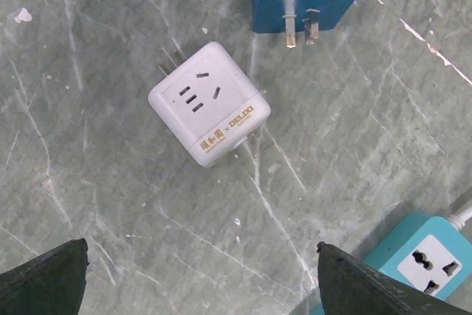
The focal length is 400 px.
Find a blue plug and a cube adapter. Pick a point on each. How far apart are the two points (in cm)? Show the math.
Blue plug: at (303, 3), depth ≈ 24.5 cm
Cube adapter: at (210, 103), depth ≈ 24.0 cm
Offset across the image ≈ 8.6 cm
Depth offset = 24.5 - 24.0 = 0.5 cm
Straight-line distance = √(offset across the image² + depth offset²) = √(8.6² + 0.5²) = 8.6 cm
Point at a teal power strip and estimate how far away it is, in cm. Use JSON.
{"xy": [406, 246], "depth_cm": 27.1}
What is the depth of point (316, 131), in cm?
29.7
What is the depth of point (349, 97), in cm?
29.6
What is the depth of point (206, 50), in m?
0.24
